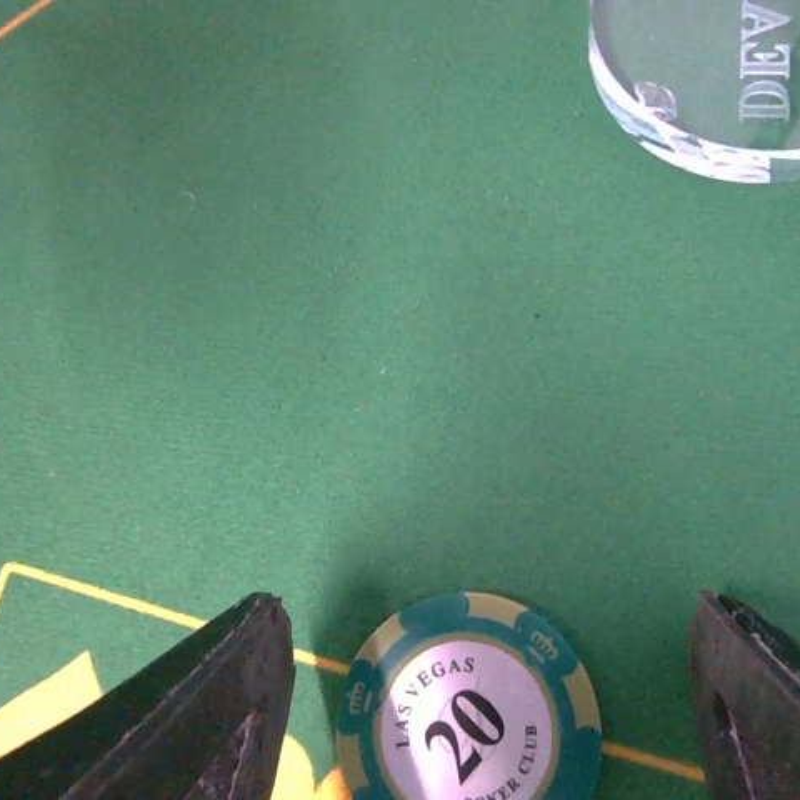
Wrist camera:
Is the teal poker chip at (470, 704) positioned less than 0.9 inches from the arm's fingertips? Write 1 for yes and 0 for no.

1

